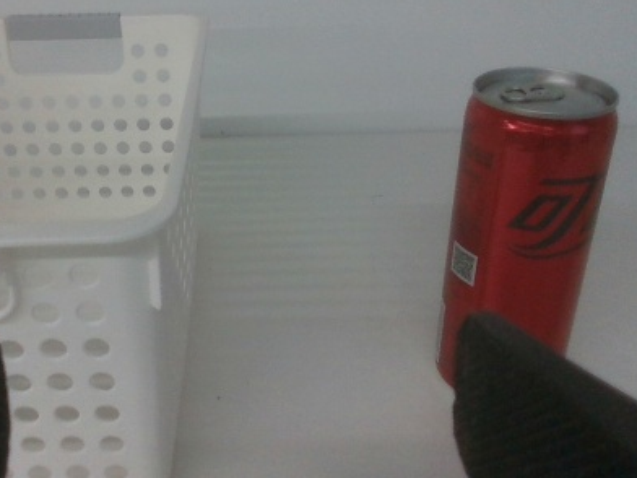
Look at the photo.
Where is the red can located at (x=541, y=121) left-right relative to the gripper fingers, and how far?
(A) 113 millimeters right (B) 113 millimeters left
A
In the direction the gripper is pointing, how far off is the red can?
(A) 155 millimeters (B) 87 millimeters
A
